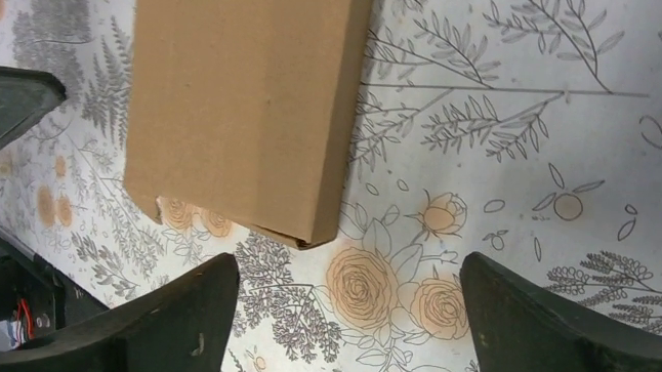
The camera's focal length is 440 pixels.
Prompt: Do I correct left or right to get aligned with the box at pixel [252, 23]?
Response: Left for the box at pixel [252, 23].

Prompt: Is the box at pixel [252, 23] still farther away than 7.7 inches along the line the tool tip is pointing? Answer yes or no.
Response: no

